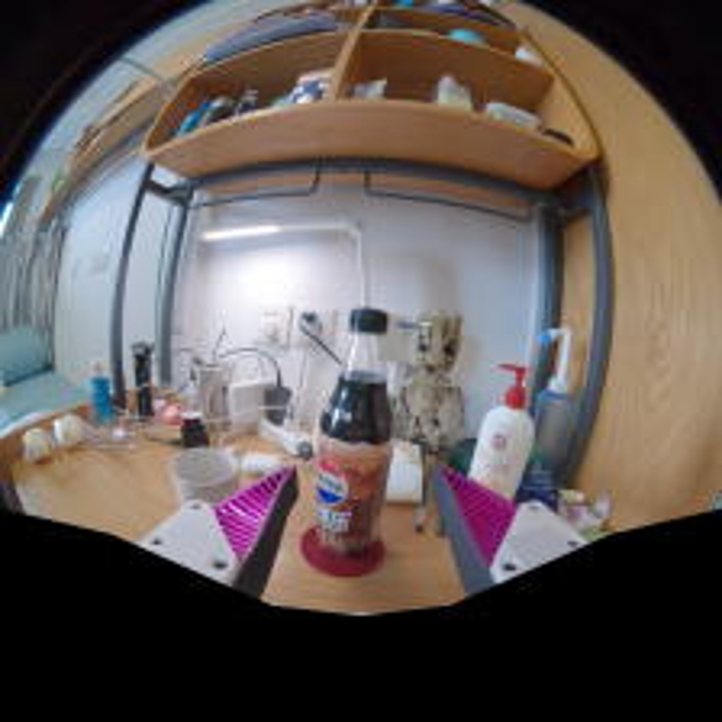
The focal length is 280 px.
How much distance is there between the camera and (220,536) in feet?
0.232

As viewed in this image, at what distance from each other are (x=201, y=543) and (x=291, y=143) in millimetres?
516

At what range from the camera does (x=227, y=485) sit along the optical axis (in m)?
0.241

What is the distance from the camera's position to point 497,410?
0.333 meters

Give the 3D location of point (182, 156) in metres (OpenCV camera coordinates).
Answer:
(-0.343, -0.385, 0.332)

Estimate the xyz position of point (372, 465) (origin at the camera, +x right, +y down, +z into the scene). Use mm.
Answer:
(7, 83, 208)

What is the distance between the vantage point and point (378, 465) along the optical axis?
0.211 metres

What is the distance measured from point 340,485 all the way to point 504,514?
150 millimetres

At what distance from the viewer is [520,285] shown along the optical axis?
0.517 meters

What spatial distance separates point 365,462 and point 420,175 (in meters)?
0.447

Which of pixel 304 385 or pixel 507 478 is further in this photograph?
pixel 304 385

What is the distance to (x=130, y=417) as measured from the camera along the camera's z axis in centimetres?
41.1

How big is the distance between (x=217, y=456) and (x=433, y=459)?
33.1 centimetres

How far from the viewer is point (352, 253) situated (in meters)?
0.546

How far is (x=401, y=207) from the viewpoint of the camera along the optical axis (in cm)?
52.6

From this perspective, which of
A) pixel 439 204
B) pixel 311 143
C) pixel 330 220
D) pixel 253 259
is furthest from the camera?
pixel 253 259

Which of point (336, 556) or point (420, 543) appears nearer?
point (336, 556)

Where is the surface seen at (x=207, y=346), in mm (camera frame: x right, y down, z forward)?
(-370, -31, 601)

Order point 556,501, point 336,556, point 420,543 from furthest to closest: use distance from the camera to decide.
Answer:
point 556,501 → point 420,543 → point 336,556

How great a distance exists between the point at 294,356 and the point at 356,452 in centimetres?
41.0

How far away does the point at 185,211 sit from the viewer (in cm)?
53.9

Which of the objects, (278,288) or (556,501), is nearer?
(556,501)

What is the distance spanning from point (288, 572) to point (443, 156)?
598 millimetres
